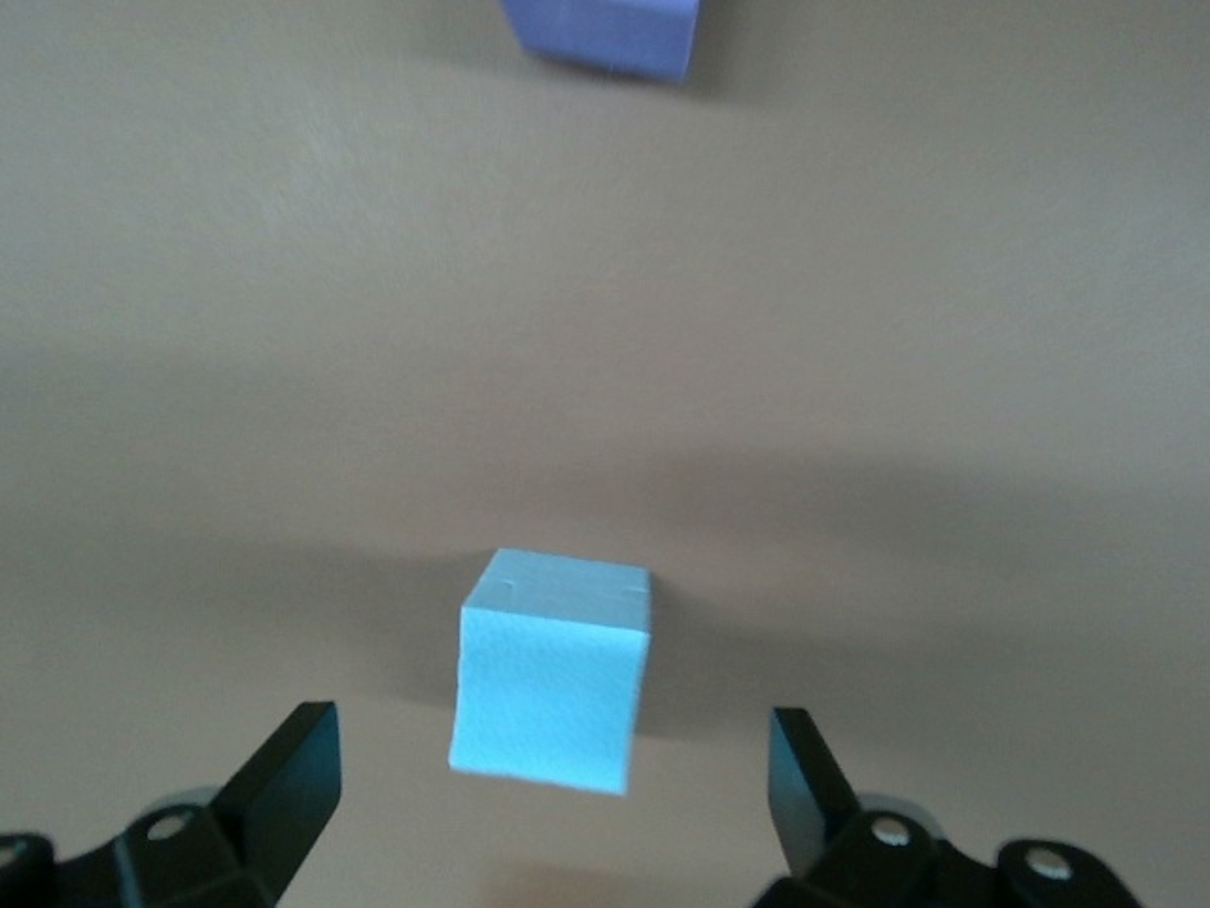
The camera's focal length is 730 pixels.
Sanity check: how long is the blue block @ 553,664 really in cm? 8.2 cm or so.
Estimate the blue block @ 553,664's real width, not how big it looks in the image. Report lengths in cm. Close to 5.8 cm.
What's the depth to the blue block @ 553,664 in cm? It's 23.0 cm away.
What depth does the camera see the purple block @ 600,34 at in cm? About 22.6 cm.
